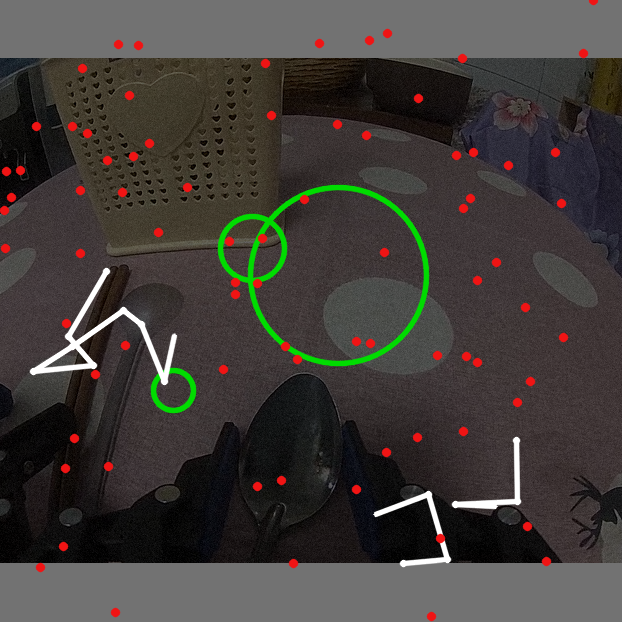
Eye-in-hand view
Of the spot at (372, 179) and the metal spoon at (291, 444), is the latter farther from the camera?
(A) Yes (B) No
(B)
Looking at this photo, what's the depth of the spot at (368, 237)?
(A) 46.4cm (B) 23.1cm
(B)
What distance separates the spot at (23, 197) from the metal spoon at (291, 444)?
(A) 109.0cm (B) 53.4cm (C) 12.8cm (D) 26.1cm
(B)
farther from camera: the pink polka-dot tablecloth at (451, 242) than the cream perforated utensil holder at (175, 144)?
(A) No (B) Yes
(B)
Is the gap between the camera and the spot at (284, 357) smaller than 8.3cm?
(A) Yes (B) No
(B)
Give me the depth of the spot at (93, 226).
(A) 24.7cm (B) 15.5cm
(A)
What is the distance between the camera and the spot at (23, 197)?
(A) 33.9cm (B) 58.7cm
(A)
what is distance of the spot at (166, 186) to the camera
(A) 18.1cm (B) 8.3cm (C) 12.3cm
(A)
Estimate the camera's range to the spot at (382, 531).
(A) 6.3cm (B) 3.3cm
(A)
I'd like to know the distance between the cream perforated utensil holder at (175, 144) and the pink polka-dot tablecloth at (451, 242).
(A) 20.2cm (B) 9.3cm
(A)
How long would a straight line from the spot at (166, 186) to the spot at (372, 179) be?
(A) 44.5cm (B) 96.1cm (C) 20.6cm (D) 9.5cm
(C)
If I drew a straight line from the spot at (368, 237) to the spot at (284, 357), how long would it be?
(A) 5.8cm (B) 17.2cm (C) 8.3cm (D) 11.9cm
(D)
